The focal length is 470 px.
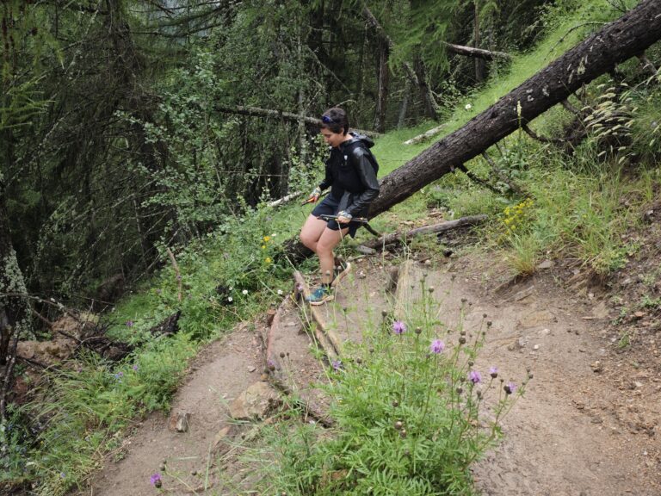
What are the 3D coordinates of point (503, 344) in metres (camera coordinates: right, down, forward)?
(1.35, 0.76, 3.76)

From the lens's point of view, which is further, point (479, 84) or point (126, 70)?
point (479, 84)

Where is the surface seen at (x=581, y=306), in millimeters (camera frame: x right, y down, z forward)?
(1991, 469, 3829)

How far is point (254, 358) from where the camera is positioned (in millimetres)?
4545

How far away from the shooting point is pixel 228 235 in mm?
6800

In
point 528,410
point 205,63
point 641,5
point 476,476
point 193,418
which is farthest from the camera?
point 205,63

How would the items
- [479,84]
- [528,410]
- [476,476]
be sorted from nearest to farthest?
1. [476,476]
2. [528,410]
3. [479,84]

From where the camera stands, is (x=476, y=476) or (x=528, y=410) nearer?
(x=476, y=476)

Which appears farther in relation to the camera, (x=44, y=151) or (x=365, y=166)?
(x=44, y=151)

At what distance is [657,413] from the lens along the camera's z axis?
2.67 metres

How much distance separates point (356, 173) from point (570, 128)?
2.90 m

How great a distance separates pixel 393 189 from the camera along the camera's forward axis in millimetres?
5738

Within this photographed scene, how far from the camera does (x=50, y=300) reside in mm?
5637

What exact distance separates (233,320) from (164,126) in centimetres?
412

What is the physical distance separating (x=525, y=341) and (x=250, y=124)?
7125 millimetres

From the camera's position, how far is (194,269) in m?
6.83

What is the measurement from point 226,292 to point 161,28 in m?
5.66

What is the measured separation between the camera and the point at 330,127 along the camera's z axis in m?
4.29

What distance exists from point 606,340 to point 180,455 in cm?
328

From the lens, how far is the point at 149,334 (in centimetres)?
539

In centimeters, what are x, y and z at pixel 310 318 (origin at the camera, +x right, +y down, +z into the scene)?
(-20, 68, 459)

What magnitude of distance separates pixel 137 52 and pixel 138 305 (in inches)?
170

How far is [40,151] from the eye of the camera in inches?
290
